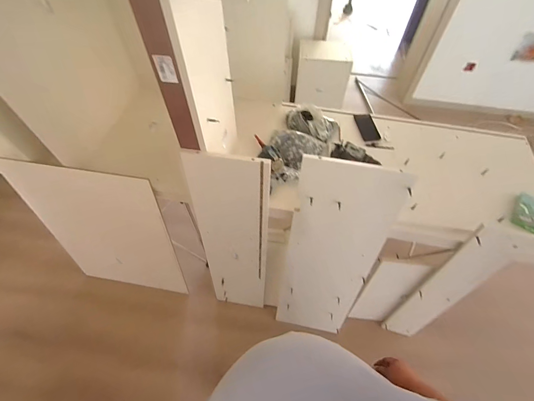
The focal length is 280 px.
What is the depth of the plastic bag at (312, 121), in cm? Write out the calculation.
Opposite edges: (286, 113), (339, 133)
Real size across the line of sight ≈ 23.0 cm
Size in the image = √((339 - 286)² + (133 - 113)²) = 57 px
Distance = focal length · real size / size in the image = 280 · 23.0 / 57 = 113.0 cm
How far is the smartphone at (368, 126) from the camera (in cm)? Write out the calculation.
Opposite edges: (360, 114), (373, 142)
Real size across the line of sight ≈ 12.9 cm
Size in the image = √((373 - 360)² + (142 - 114)²) = 31 px
Distance = focal length · real size / size in the image = 280 · 12.9 / 31 = 116.5 cm
